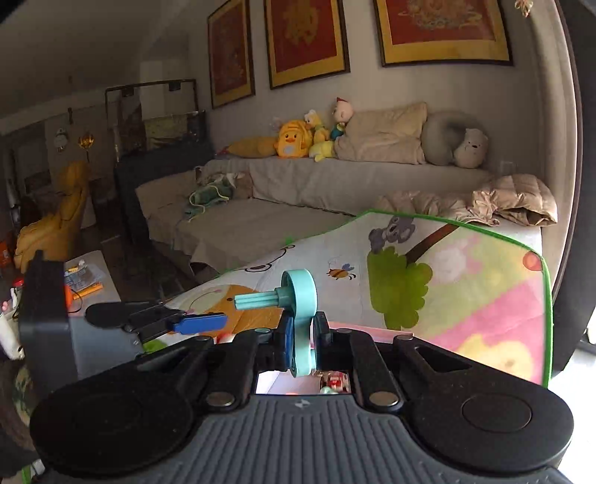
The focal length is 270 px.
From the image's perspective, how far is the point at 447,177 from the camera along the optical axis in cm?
99.4

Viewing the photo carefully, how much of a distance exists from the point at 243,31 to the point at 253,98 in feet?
2.091

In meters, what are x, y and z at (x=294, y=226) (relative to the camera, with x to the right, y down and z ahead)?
(-0.037, -0.112, 1.260)

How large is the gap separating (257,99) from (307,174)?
89.9 centimetres

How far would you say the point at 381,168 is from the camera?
45.93 inches

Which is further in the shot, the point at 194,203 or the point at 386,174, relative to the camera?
the point at 194,203

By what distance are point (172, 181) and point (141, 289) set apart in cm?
109.0

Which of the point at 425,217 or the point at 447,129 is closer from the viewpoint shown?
the point at 425,217

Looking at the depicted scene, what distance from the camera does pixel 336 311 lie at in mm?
553

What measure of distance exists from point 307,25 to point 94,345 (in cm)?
189.4

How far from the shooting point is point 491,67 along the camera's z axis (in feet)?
2.612

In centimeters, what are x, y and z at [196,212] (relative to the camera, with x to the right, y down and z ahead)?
(-64.4, -23.3, 158.5)

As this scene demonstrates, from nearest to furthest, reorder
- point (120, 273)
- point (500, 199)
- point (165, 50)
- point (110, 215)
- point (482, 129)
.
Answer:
point (500, 199) < point (482, 129) < point (120, 273) < point (165, 50) < point (110, 215)

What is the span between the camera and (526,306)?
29.7 centimetres

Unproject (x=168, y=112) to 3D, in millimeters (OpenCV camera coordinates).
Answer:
(-1360, -1400, 2328)

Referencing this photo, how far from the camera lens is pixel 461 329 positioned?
14.42 inches

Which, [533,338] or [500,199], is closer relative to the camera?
[533,338]

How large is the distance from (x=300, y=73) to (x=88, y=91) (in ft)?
13.744

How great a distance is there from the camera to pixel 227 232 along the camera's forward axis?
129.2cm

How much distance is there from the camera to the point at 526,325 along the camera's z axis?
0.281m

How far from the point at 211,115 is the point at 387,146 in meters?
1.935

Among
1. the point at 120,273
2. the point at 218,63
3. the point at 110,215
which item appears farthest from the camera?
the point at 110,215

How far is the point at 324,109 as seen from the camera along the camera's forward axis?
151.5cm
